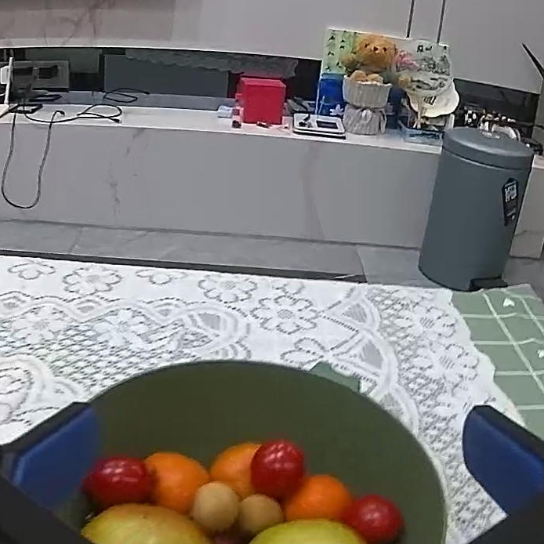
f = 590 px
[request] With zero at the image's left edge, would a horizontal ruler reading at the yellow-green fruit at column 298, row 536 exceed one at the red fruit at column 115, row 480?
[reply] Yes.
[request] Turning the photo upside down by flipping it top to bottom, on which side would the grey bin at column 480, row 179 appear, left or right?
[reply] Right.
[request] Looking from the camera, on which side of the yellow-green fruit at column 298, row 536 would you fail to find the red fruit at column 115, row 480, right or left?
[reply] Right.
